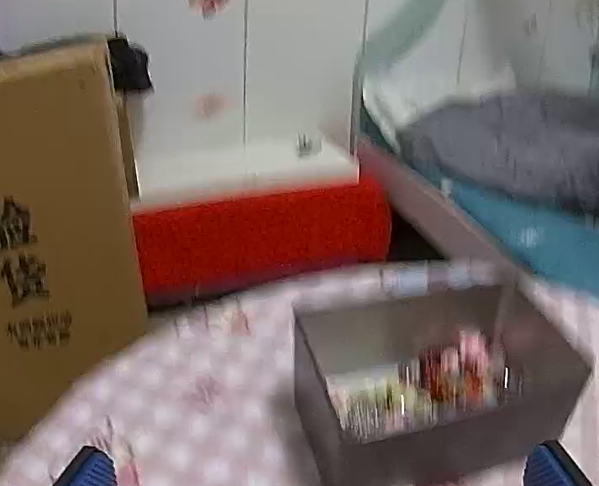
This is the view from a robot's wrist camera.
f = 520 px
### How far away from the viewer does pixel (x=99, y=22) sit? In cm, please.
133.0

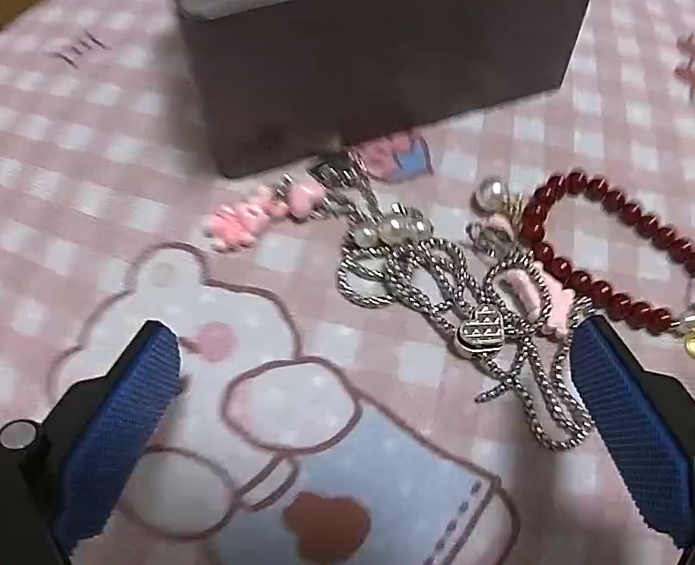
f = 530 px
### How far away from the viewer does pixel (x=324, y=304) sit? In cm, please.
15.2

